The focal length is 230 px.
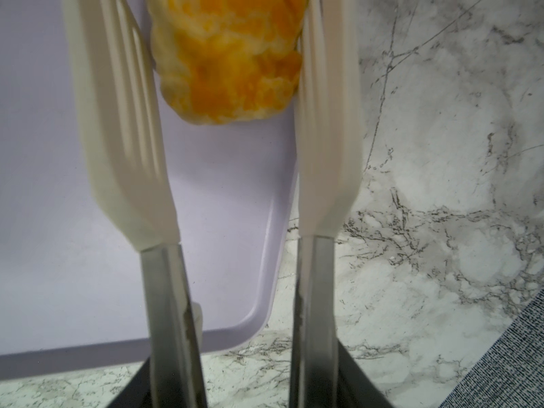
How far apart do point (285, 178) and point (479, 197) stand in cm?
18.4

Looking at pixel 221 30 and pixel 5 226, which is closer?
pixel 221 30

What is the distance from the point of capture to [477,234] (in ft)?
0.77

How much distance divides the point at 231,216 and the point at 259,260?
1.57 inches

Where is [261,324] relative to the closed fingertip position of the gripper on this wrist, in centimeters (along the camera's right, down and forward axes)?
(0.1, 3.9, 8.2)

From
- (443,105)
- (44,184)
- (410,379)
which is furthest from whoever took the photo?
(410,379)

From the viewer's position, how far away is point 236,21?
2.77 inches

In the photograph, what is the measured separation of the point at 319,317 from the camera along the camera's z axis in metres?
0.06

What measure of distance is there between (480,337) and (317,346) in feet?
1.26

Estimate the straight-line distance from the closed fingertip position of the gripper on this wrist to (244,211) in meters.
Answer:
0.07

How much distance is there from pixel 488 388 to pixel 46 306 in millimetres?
583

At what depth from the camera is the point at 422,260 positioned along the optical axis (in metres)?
0.23

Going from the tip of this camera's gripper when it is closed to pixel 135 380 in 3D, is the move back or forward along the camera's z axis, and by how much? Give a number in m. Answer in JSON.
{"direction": "back", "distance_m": 0.037}

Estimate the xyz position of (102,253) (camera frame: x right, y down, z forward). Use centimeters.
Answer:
(-10.1, 2.7, 12.8)

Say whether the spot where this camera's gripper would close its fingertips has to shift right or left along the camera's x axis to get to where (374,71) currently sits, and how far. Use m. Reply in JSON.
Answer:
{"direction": "right", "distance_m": 0.070}

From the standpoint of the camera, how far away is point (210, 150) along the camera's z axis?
0.12 meters

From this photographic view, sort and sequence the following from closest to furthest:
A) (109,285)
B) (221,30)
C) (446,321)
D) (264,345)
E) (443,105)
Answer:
(221,30) < (109,285) < (443,105) < (264,345) < (446,321)

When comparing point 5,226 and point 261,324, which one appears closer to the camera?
point 5,226

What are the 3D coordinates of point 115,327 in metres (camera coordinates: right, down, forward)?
(-0.109, 0.080, 0.151)

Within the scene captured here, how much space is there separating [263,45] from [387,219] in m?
0.16

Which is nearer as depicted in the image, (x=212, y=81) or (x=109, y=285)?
(x=212, y=81)

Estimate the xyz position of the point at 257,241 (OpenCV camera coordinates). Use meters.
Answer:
(-0.011, 0.024, 0.157)

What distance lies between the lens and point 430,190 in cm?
19.2

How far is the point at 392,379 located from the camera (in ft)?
1.00

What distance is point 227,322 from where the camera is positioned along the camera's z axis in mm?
180

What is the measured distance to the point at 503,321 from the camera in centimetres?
32.6

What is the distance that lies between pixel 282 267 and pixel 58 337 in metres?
0.16
